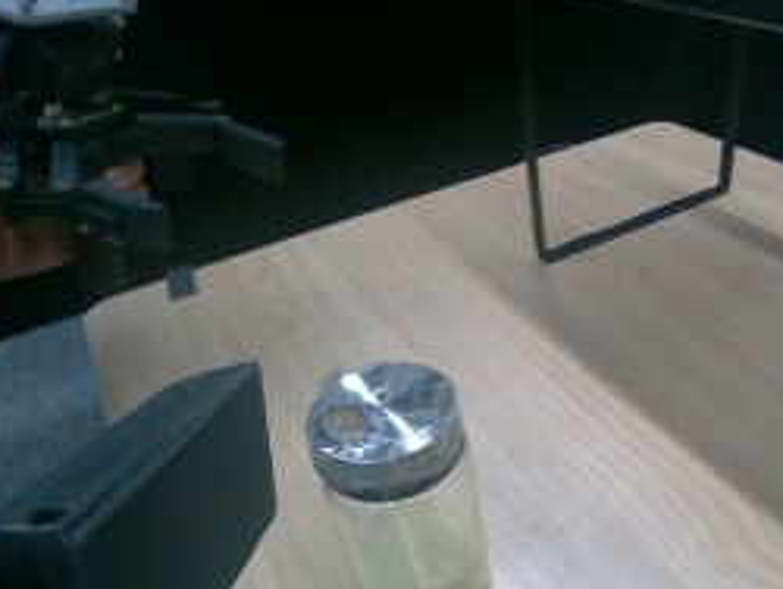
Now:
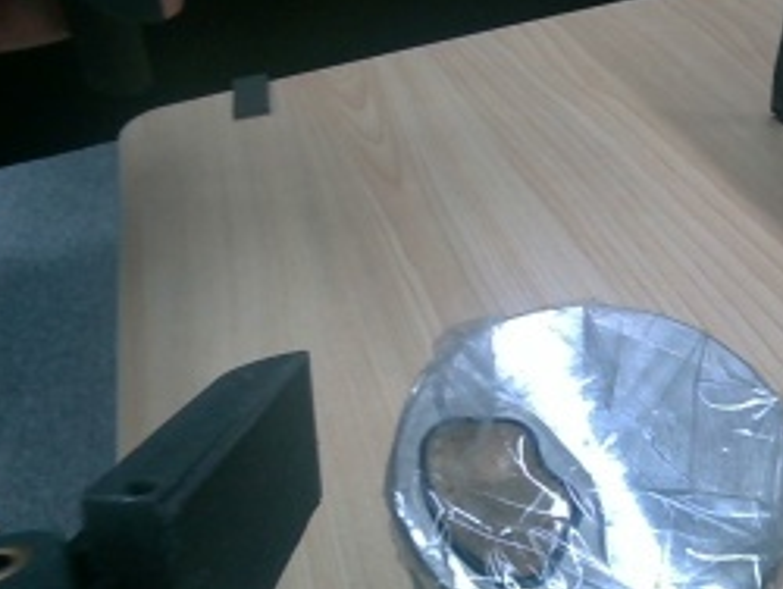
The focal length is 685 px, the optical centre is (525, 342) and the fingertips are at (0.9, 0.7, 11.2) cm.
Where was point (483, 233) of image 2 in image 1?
[355, 354]
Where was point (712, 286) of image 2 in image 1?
[500, 367]
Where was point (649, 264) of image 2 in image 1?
[461, 360]
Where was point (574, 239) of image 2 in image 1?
[414, 351]
